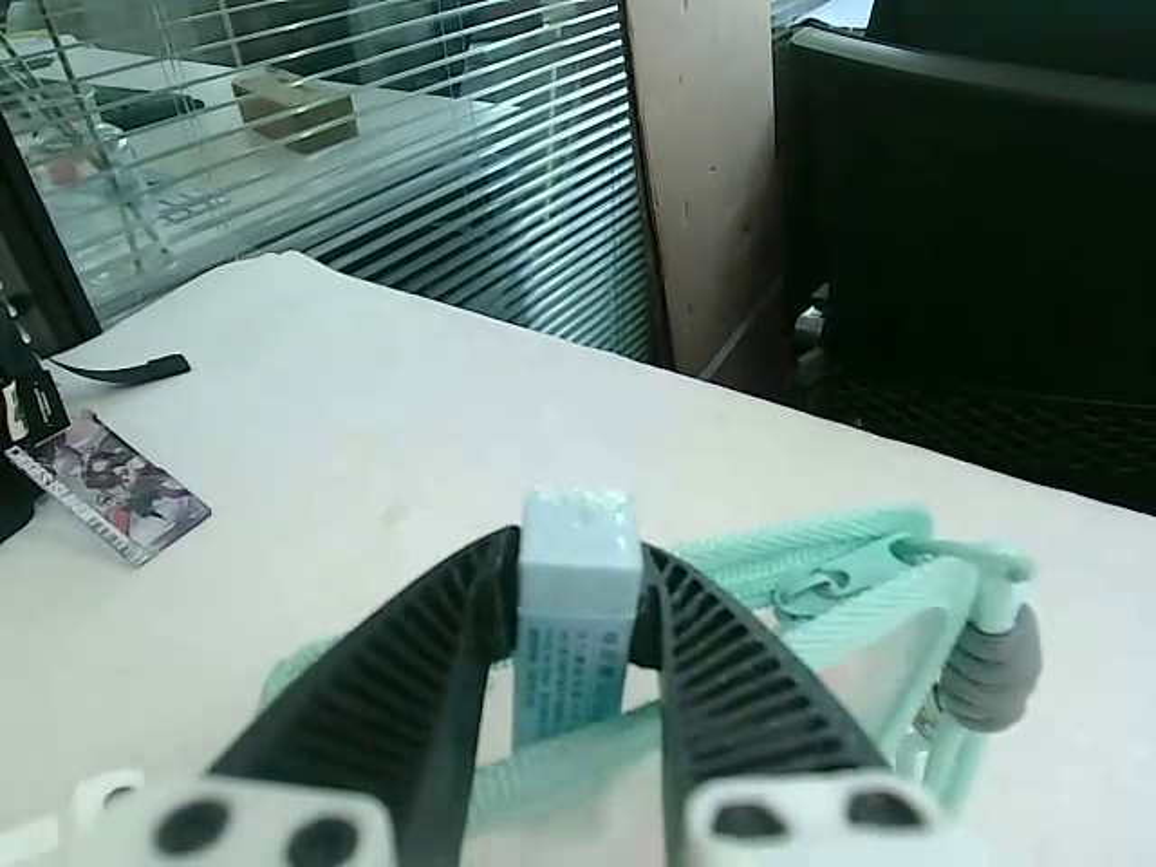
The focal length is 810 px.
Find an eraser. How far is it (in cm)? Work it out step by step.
Position in the image: (580, 633)
Endpoints: (571, 730), (585, 492)
Size in the image = √((585 - 571)² + (730 - 492)²) = 238 px
Real size ≈ 3.9 cm
Distance = focal length · real size / size in the image = 810 · 3.9 / 238 = 13.3 cm
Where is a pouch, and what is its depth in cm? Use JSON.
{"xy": [811, 553], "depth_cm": 18.3}
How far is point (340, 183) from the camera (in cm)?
82.2
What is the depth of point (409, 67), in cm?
85.2
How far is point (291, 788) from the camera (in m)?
0.079
